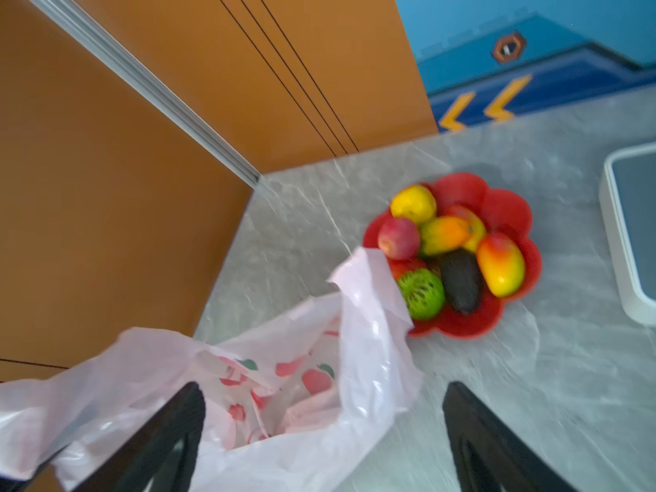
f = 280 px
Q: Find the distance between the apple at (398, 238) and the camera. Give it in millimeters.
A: around 397mm
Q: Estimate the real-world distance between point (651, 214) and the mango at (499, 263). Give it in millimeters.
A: around 146mm
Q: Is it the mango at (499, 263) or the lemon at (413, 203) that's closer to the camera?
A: the mango
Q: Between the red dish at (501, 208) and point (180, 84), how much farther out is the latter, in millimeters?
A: around 289mm
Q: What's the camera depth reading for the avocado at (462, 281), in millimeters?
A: around 374mm
